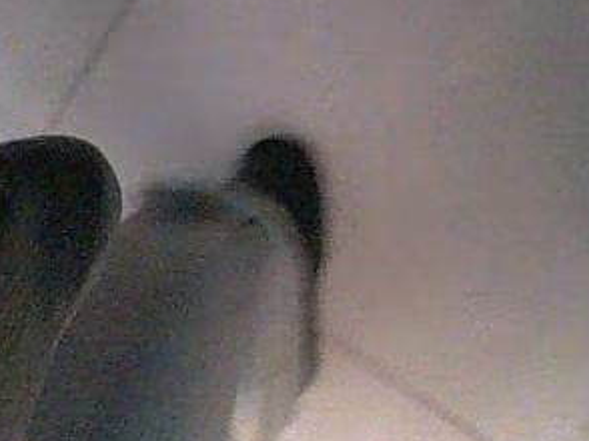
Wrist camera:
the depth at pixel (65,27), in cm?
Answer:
60.5 cm
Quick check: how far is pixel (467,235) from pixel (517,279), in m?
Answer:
0.048 m
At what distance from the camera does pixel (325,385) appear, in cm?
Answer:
62.0 cm
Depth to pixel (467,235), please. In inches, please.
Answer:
23.4 in
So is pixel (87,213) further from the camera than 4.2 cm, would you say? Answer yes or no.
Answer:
yes
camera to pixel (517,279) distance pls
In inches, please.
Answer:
23.5 in
